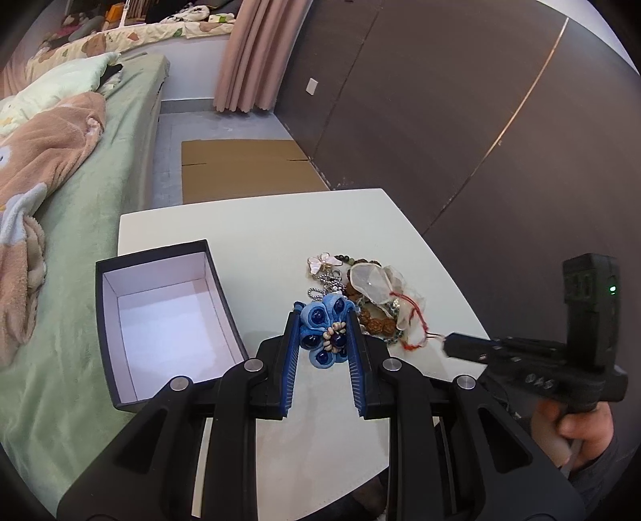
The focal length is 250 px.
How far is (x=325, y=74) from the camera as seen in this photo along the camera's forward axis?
40.89 inches

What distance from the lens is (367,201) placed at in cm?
41.5

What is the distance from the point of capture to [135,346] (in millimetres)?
161

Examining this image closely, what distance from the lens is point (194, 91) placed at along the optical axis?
1.212m

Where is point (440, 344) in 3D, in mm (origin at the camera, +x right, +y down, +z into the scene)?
(158, 116, 283)

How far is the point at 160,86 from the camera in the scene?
0.858 meters

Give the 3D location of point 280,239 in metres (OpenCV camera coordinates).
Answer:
(-0.050, -0.022, 0.301)

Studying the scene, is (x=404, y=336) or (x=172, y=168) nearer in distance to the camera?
(x=404, y=336)

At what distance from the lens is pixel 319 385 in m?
0.209

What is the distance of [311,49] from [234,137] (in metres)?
0.723

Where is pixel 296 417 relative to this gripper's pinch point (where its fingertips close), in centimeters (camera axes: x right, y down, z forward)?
(-2.1, 10.6, 5.2)

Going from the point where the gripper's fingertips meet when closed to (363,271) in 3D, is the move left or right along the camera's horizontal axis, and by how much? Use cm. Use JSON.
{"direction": "right", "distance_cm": 4.7}

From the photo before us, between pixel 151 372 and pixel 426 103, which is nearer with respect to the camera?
pixel 151 372

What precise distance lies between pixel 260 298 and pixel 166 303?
0.317 ft

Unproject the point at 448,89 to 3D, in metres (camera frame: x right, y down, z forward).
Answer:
(0.410, -0.536, 0.573)

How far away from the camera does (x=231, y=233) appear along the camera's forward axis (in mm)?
280

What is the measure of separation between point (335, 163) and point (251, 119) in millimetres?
808

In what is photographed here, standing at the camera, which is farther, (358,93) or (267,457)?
(358,93)

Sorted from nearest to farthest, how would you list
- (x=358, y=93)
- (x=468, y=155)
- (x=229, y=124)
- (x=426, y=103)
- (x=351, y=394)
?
1. (x=351, y=394)
2. (x=468, y=155)
3. (x=426, y=103)
4. (x=358, y=93)
5. (x=229, y=124)

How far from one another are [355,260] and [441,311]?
0.147 metres

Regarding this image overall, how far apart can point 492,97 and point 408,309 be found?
681 mm

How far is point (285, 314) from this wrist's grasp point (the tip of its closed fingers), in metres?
0.121

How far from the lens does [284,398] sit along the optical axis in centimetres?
6.5

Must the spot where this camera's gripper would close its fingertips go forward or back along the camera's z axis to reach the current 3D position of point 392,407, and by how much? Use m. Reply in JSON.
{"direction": "back", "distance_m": 0.068}

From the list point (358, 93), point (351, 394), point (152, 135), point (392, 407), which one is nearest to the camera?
point (392, 407)

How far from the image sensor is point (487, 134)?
521mm

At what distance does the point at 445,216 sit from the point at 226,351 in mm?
737
